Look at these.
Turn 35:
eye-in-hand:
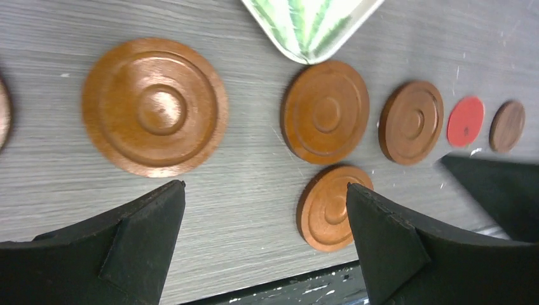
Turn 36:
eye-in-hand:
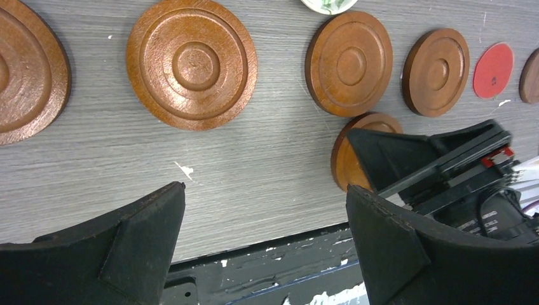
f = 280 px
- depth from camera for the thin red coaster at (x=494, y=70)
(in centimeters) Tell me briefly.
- Estimated at 40.3 centimeters.
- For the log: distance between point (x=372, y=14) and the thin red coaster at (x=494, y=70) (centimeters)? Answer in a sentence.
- It's about 24.8 centimeters.
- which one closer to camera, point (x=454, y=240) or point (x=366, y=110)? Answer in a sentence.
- That would be point (x=454, y=240).
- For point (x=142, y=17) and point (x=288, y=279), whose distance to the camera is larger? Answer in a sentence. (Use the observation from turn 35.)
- I'd go with point (x=288, y=279).
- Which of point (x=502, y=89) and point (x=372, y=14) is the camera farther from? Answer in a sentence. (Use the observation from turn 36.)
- Point (x=502, y=89) is the more distant one.
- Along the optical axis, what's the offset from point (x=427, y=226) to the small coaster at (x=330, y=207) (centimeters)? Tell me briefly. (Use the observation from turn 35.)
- Just about 24.5 centimeters.
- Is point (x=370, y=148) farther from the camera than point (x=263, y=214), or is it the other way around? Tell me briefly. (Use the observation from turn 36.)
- Point (x=263, y=214), I'd say.
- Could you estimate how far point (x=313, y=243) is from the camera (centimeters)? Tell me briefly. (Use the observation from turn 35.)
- Somewhere near 32.5 centimeters.
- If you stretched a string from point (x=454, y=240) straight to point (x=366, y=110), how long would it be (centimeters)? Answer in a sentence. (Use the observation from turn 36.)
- I get 26.7 centimeters.
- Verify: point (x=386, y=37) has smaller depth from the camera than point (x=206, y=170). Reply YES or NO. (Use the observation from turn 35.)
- NO
